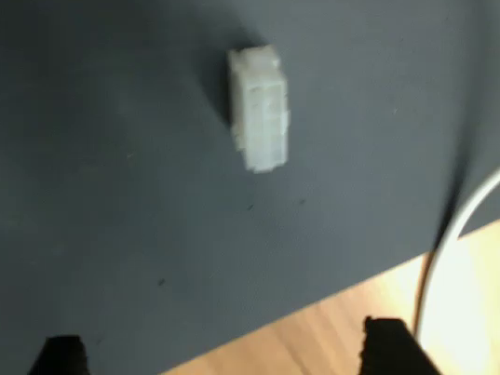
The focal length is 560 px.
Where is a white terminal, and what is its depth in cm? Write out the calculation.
Pixel: (261, 116)
Edge pixels: (256, 47), (263, 171)
Span in the image = sqrt((263 - 256)^2 + (171 - 47)^2) = 124 px
Actual span: about 3.2 cm
Depth = focal length * actual span / span in the image = 560 * 3.2 / 124 = 14.5 cm
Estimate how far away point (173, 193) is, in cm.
17.2
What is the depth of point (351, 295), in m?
0.20
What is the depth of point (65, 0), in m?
0.14
